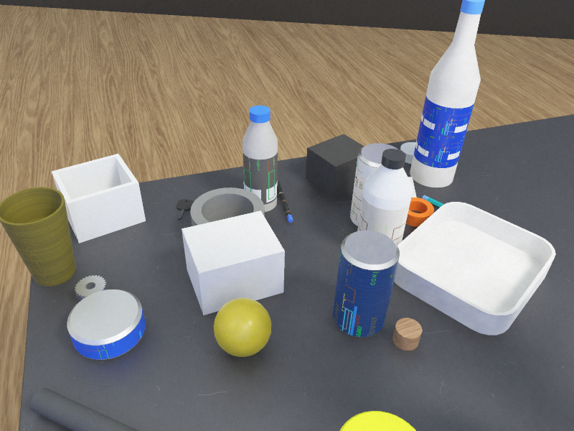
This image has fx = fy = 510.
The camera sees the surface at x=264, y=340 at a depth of 57 cm.
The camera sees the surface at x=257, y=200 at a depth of 76 cm.
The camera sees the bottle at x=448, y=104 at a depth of 79 cm.
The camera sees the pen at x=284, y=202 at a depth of 82 cm.
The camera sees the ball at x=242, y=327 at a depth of 56 cm.
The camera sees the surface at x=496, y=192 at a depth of 87 cm.
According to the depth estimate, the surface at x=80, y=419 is 50 cm from the camera.
